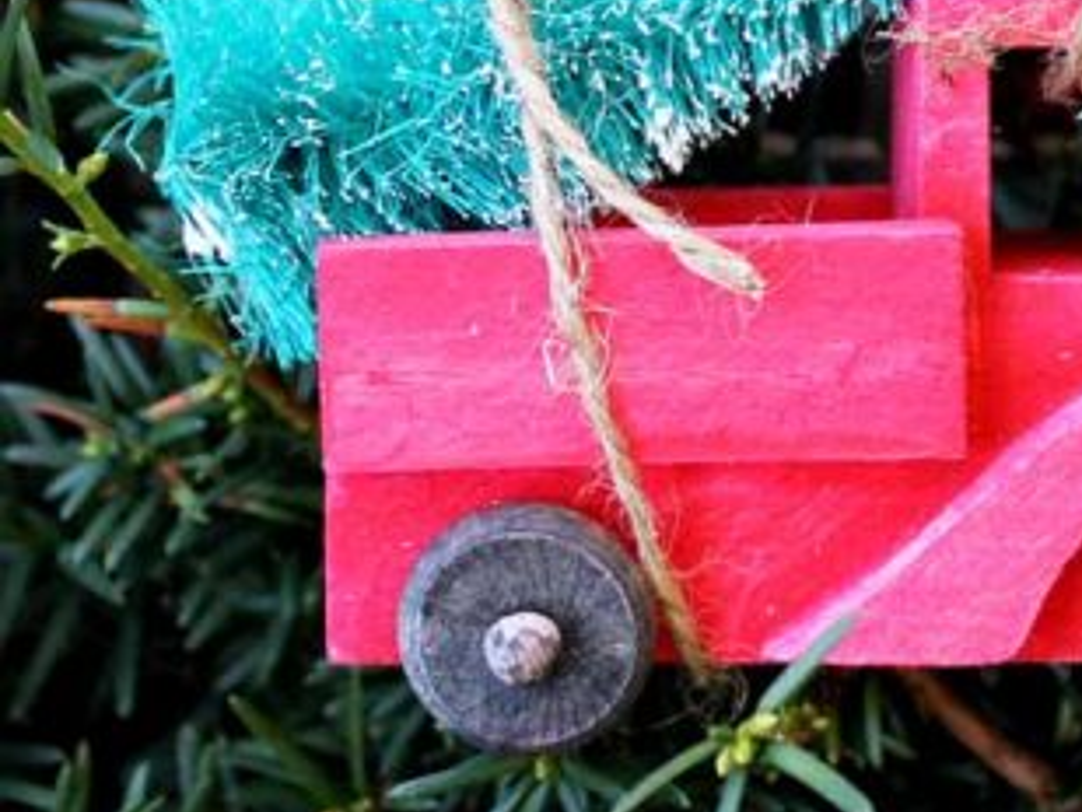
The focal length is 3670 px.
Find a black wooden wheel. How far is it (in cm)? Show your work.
Position in the image: (526, 628)
Edges: (400, 610), (649, 649)
Span in the image = √((649 - 400)² + (649 - 610)²) = 252 px
True span ≈ 2.0 cm
Depth = focal length · true span / span in the image = 3670 · 2.0 / 252 = 29.1 cm
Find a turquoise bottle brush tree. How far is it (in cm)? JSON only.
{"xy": [428, 82], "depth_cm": 30.0}
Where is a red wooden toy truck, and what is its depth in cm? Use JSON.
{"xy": [887, 428], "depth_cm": 29.5}
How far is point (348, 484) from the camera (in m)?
0.300
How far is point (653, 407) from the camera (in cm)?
29.6
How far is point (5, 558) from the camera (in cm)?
33.7
